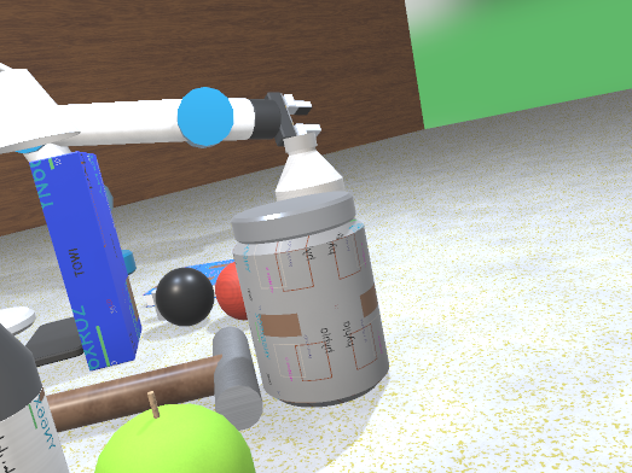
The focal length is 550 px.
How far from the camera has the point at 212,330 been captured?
48.7cm

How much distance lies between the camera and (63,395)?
32.6 centimetres

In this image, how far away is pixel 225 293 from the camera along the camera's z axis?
1.549 feet

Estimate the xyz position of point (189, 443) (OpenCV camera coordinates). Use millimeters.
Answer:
(-45, 74, 187)

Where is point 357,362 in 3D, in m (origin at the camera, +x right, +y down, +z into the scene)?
(0.022, 0.070, 0.306)

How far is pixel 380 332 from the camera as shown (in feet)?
1.061

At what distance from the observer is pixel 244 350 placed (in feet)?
1.176

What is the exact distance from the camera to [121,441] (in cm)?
19.1

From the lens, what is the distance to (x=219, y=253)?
2.873 feet

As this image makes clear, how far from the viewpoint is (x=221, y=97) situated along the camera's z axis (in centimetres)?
77.2

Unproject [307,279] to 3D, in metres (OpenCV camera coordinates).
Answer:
(-0.005, 0.023, 0.291)

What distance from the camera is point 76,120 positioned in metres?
0.777
